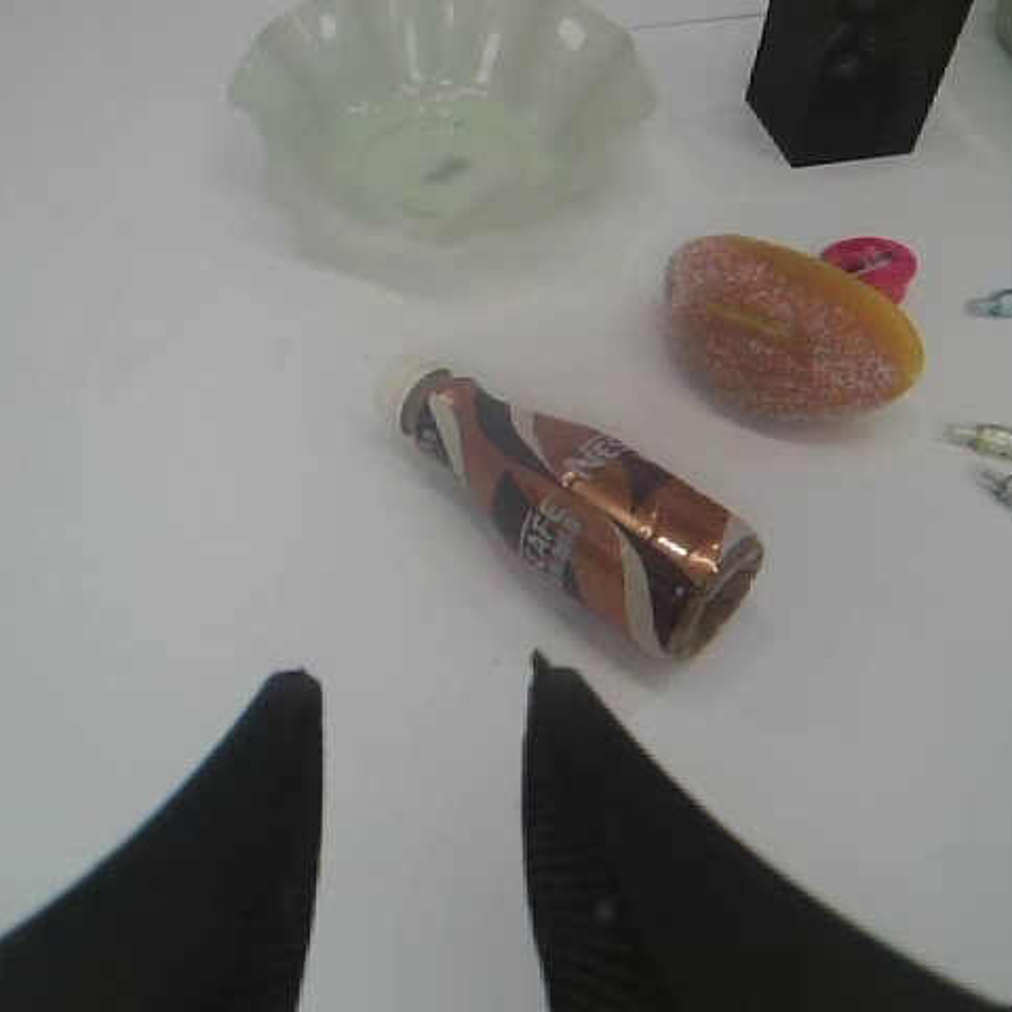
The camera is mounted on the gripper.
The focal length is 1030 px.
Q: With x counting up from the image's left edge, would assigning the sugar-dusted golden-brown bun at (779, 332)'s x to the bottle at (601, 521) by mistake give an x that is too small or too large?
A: Too large
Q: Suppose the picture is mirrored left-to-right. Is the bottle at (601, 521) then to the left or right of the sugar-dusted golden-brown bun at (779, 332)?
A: Right
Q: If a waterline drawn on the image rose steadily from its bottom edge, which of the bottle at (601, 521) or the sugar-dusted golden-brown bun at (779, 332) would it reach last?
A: The sugar-dusted golden-brown bun
